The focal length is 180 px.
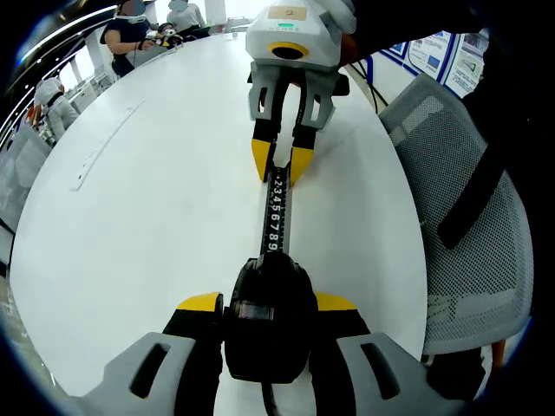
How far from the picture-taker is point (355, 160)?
0.794ft

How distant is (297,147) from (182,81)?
1.613 ft

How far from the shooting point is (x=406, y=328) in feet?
0.449

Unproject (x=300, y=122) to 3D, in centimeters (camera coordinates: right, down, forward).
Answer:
(2.7, -8.9, 16.6)

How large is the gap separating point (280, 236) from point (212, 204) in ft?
0.279

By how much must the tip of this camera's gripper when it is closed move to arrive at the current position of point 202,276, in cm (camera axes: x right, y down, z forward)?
(-7.3, 0.5, 4.8)

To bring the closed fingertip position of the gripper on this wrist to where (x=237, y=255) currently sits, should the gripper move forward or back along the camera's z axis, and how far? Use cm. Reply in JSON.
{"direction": "forward", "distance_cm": 6.0}

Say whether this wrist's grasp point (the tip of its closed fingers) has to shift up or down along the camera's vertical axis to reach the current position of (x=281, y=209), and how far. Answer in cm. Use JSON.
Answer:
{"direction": "up", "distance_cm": 6.1}

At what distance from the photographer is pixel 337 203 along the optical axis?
207 mm

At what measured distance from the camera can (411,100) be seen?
231 millimetres

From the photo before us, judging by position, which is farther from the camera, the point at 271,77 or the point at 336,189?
the point at 336,189

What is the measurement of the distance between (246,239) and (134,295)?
0.485 ft

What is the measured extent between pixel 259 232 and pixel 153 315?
0.490 feet

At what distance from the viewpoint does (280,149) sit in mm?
244

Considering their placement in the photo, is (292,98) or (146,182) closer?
(146,182)

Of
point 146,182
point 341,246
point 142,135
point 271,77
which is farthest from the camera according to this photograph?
point 142,135

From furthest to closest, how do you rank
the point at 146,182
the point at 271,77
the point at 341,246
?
the point at 146,182
the point at 341,246
the point at 271,77

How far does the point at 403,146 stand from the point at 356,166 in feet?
0.559

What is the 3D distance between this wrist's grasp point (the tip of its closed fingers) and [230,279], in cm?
6.6

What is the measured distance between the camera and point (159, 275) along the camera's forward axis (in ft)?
0.523

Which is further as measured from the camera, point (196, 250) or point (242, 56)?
point (242, 56)

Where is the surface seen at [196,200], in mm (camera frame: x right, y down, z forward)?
(-91, -13, 203)

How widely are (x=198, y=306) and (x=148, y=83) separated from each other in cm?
75.6

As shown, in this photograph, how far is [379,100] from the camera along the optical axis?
1.831 metres

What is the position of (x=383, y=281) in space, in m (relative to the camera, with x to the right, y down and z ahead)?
(0.121, 0.076, 0.165)

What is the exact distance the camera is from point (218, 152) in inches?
9.45

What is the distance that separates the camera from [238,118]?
0.279 meters
